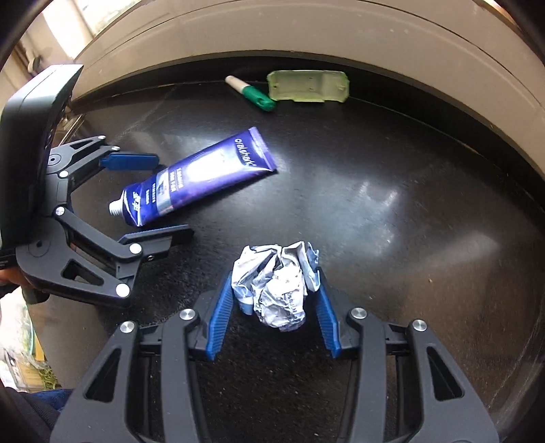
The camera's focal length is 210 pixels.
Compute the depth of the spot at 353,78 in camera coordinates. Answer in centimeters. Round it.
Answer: about 15 centimeters
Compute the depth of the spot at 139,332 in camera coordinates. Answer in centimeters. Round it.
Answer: about 6 centimeters
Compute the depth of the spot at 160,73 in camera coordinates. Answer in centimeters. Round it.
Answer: about 21 centimeters
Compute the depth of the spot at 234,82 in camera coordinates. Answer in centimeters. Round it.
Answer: about 18 centimeters
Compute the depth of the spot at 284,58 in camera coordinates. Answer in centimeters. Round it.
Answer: about 15 centimeters
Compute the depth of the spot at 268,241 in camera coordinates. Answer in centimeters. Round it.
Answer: about 13 centimeters
